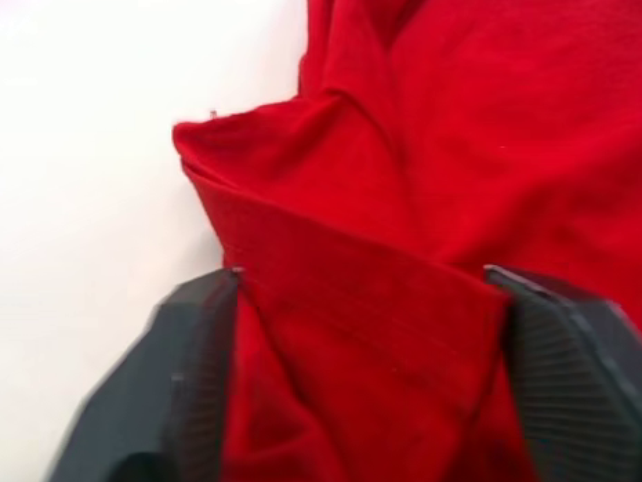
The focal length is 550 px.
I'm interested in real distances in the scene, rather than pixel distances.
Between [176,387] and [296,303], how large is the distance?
0.047 meters

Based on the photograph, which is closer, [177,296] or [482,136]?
[177,296]

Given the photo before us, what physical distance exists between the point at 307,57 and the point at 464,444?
11.5cm

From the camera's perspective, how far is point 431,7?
0.171m

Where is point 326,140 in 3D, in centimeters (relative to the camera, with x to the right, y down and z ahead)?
(0.1, -2.5, 13.3)

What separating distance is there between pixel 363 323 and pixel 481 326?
0.88 inches

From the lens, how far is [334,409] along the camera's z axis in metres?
0.097

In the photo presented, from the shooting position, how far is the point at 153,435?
0.188 feet

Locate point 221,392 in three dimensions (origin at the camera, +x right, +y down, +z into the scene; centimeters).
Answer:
(-1.4, 2.2, 7.8)

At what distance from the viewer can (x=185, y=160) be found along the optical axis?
0.123 m

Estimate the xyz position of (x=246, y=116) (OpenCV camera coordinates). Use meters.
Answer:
(-0.018, -0.030, 0.130)

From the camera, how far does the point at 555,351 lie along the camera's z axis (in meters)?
0.073

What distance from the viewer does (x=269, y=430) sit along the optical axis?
3.82 inches

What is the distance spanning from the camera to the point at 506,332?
0.085 metres

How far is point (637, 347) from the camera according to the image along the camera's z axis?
0.067 metres

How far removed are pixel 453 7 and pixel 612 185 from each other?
0.080 m

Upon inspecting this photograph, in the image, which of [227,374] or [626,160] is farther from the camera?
[626,160]

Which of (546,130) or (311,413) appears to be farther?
(546,130)

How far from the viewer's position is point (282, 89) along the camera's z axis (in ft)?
0.608

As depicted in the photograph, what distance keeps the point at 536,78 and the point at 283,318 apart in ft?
0.308
